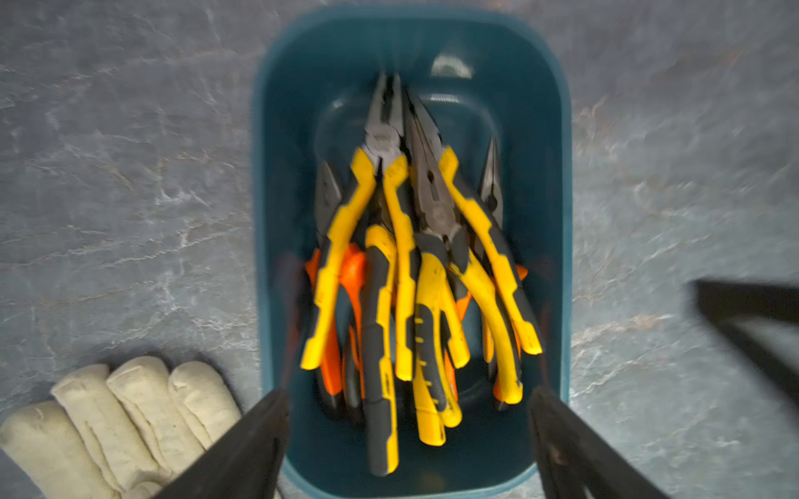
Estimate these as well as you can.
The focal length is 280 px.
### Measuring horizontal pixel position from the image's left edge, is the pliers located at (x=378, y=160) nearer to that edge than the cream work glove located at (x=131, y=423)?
No

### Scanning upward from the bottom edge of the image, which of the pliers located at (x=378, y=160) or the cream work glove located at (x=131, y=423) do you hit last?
The pliers

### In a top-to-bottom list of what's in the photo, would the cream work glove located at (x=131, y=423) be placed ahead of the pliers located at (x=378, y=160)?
No

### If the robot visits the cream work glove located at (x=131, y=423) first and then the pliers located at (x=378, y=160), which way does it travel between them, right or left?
Right

